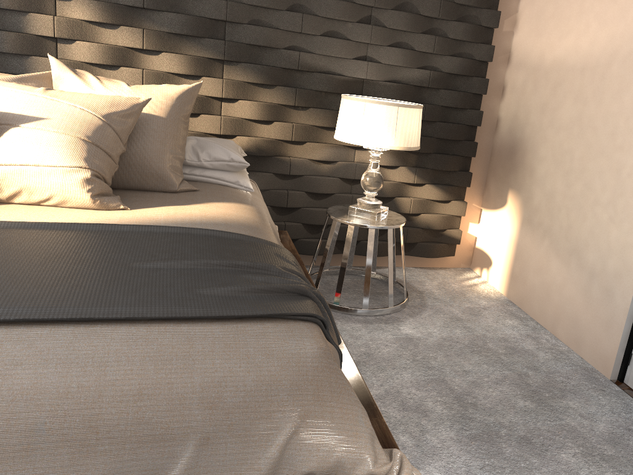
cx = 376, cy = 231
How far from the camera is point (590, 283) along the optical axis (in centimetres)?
269

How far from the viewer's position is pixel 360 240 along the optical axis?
349 centimetres

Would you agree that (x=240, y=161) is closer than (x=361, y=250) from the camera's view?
Yes

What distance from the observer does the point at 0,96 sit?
1954 mm

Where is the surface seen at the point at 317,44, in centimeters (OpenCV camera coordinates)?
(-33, -105, 305)

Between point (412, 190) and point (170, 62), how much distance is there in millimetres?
1599

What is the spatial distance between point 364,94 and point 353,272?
43.0 inches

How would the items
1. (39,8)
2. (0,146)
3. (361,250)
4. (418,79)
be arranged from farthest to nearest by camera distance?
(361,250)
(418,79)
(39,8)
(0,146)

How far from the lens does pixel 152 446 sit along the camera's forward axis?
3.55 feet

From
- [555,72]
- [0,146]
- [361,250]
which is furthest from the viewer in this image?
[361,250]

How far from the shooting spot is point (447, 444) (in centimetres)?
193

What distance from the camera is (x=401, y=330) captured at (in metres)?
2.76

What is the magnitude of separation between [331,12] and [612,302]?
2.11 meters

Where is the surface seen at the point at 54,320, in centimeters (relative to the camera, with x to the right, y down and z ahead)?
(-71, 19, 120)

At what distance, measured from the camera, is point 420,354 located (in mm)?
2546

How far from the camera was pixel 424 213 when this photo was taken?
357 centimetres

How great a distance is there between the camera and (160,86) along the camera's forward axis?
7.90 ft

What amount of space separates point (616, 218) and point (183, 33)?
92.3 inches

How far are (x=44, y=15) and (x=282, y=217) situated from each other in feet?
5.11

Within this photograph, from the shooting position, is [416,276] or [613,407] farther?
[416,276]

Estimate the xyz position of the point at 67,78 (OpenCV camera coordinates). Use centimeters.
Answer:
(-129, -64, 227)

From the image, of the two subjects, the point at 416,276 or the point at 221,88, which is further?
the point at 416,276

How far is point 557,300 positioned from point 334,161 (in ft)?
4.92
